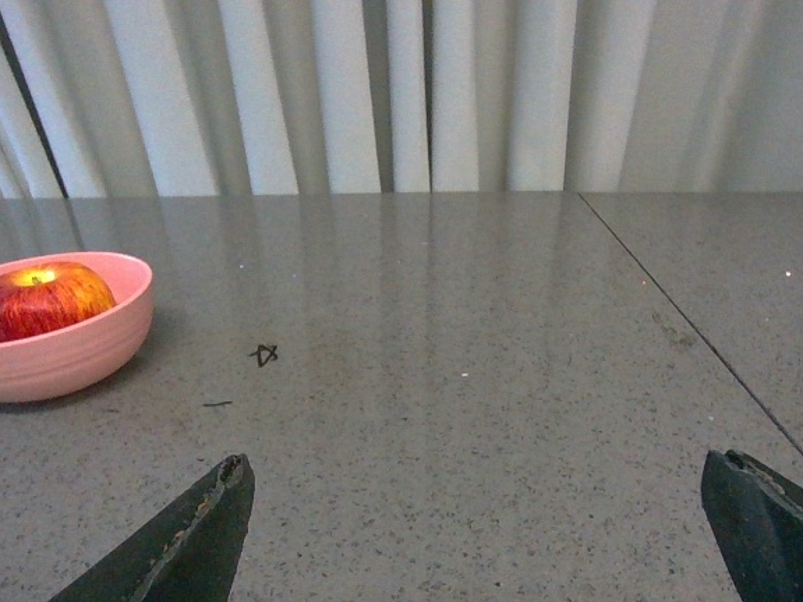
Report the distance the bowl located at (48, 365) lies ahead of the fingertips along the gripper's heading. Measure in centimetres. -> Looks like 17.5 cm.
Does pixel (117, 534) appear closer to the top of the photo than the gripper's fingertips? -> No.
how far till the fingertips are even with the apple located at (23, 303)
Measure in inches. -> Looks like 8.6 in.
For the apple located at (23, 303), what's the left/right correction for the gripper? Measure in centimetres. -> Best guess: 24.3 cm to the left.
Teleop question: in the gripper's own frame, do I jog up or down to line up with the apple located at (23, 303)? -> Move the gripper down.
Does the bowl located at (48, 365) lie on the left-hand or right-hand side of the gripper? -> Looks like left.
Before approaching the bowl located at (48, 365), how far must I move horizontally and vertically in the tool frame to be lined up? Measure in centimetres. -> It's 20.8 cm to the left and 9.1 cm down in the gripper's frame.
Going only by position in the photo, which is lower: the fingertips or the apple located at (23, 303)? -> In the photo, the fingertips appear lower than the apple located at (23, 303).
